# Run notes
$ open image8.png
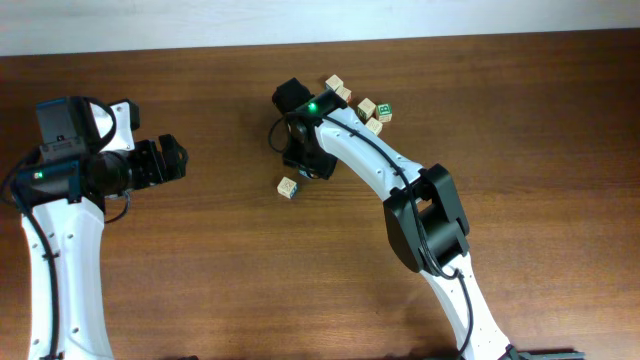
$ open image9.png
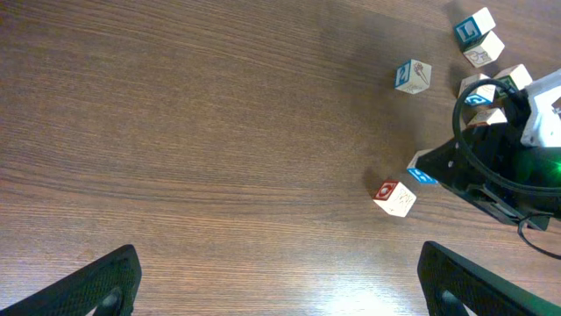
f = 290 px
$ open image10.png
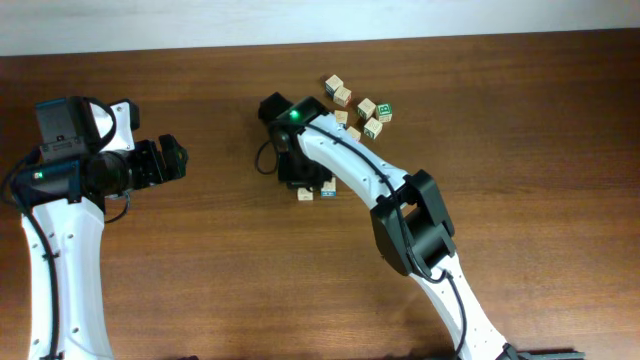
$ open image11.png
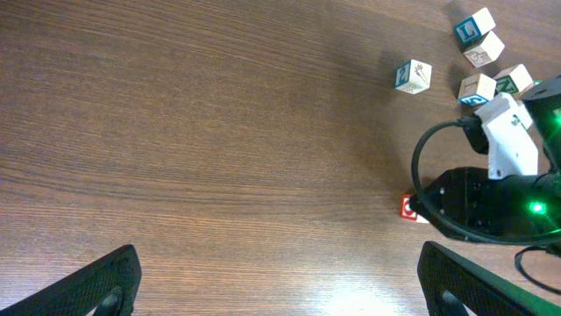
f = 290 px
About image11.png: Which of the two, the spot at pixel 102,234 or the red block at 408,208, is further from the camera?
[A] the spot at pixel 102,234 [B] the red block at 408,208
B
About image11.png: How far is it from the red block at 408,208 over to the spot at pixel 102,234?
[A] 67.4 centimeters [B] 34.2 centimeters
B
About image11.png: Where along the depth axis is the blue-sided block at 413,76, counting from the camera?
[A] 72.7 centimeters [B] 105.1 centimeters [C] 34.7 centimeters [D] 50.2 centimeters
C
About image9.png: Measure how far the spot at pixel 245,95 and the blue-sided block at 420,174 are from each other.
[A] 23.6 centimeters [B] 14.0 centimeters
A
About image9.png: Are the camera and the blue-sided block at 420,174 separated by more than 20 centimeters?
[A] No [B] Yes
B
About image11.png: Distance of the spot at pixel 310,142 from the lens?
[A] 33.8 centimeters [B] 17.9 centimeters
A
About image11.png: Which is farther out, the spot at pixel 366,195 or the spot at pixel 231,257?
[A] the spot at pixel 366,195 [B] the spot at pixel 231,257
A
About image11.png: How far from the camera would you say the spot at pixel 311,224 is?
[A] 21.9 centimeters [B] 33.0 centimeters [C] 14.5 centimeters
B
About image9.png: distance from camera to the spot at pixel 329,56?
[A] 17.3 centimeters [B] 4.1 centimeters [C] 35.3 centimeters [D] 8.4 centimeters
C
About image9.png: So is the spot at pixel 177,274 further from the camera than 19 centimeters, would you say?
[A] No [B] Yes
B
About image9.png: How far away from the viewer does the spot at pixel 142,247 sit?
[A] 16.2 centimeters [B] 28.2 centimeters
B
